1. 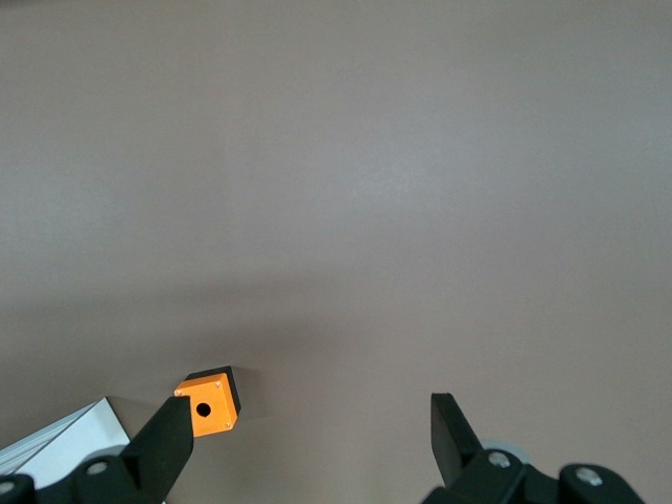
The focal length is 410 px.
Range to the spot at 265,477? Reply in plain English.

It's 0.680 m away.

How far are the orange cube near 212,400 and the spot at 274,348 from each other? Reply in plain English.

I get 0.121 m.

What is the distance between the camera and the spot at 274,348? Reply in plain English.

0.658 m, roughly.

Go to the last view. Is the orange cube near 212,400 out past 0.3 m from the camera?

yes

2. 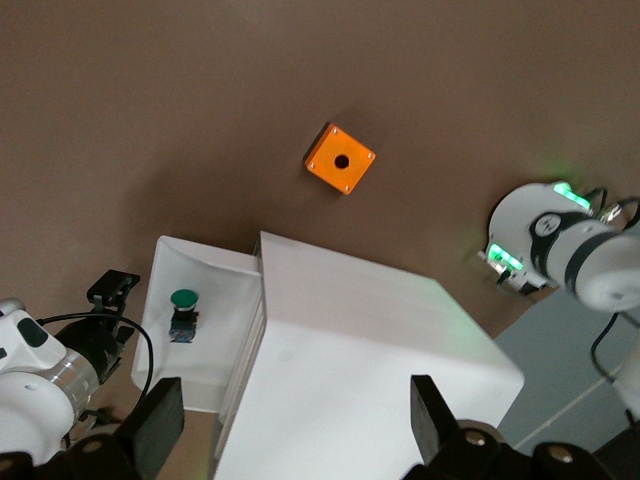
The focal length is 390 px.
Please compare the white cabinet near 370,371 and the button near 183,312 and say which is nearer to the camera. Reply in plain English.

Pretty sure it's the white cabinet.

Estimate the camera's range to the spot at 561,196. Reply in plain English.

About 0.667 m from the camera.

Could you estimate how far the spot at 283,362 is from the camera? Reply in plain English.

Estimated at 0.414 m.

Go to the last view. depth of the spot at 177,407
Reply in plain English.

0.145 m.

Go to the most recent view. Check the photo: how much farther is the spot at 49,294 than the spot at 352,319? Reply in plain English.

by 0.181 m

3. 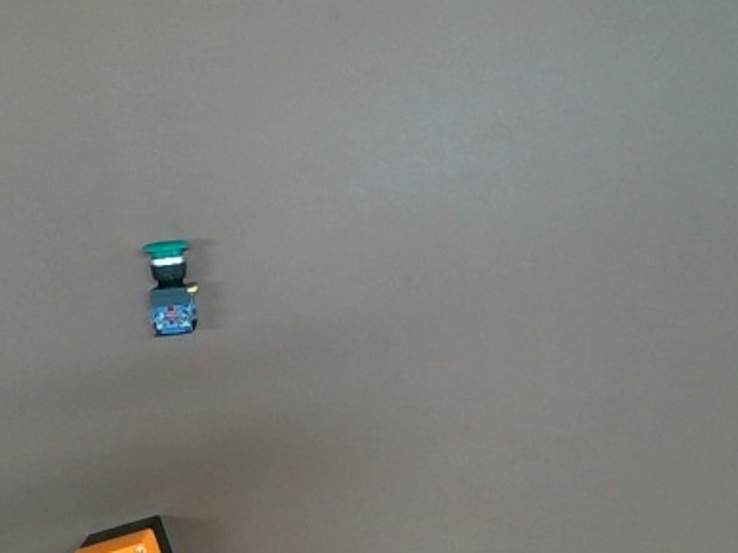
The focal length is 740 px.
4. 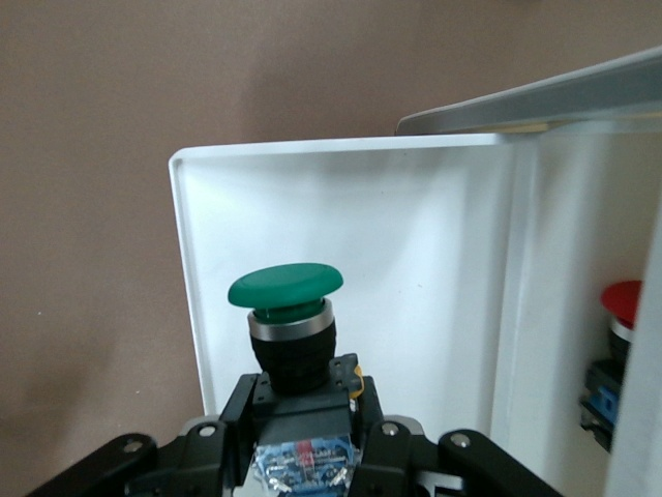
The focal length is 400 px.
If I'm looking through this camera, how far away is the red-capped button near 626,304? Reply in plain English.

I'd estimate 0.167 m.

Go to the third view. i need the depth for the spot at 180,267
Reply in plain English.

Approximately 0.610 m.

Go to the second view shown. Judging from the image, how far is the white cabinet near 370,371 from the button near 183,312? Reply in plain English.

Somewhere around 0.302 m.

